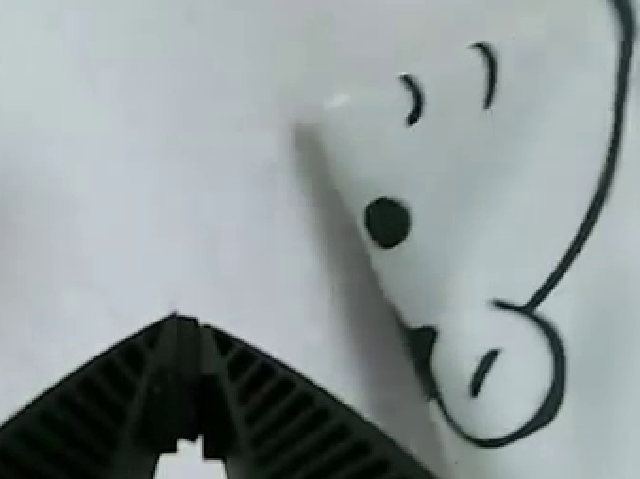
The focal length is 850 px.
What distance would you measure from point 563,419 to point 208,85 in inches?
4.20

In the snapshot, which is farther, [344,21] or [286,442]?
[344,21]

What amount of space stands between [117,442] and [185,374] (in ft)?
0.070

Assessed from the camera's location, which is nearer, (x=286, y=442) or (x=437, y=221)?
(x=286, y=442)

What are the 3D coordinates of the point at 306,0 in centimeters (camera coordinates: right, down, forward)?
(-0.3, -5.1, 18.2)

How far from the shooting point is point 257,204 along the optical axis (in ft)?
0.617

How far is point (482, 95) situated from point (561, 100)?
16mm

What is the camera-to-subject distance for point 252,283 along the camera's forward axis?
19.1cm

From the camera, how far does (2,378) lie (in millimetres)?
194

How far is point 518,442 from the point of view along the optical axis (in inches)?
7.64

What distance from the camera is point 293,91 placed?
7.27 inches

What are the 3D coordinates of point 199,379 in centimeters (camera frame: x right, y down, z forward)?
(-1.8, 2.0, 12.3)

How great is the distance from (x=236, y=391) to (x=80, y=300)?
89 millimetres

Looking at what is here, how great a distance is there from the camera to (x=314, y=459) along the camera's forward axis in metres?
0.101

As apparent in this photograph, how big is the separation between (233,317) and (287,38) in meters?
0.063

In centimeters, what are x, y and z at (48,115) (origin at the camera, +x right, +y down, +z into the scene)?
(-6.1, -2.8, 18.5)

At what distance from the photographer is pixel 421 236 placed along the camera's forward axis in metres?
0.189

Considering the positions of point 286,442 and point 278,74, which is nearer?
point 286,442

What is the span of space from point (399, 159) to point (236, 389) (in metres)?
0.086

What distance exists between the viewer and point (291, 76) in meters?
0.184

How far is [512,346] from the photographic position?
0.626 feet
